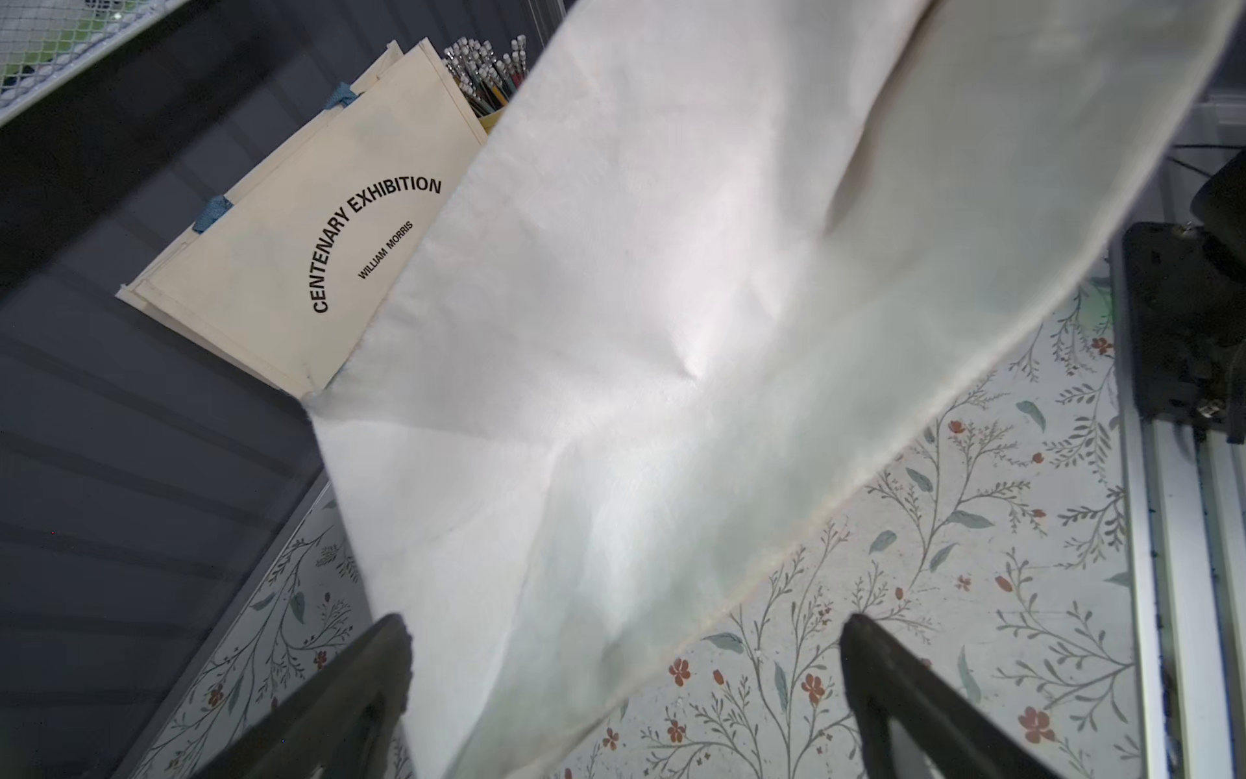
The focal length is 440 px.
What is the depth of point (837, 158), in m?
0.120
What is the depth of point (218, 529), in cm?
45.1
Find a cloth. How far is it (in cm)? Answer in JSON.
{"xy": [664, 339], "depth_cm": 15.2}
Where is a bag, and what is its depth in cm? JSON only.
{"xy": [270, 287], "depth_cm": 40.0}
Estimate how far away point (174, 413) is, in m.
0.400
